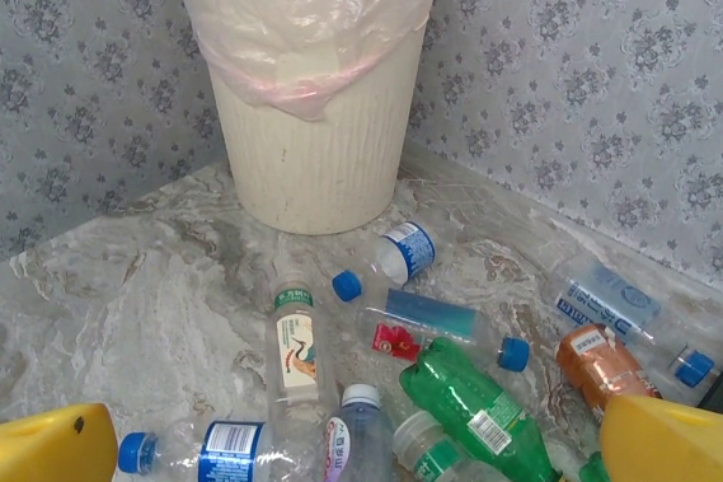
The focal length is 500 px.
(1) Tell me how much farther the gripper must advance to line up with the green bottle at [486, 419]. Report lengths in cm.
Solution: Ignoring sideways offset, the green bottle at [486, 419] is ahead of the fingertips along the tool axis by 21.9 centimeters.
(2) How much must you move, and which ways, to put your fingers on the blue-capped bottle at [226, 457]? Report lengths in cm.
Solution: In the end effector's own frame, reaching the blue-capped bottle at [226, 457] takes a move of 9.3 centimeters to the left, 22.7 centimeters down and 18.7 centimeters forward.
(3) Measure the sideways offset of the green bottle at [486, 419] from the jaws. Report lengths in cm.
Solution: The lateral move that lines the hand up with the green bottle at [486, 419] is 10.3 centimeters to the right.
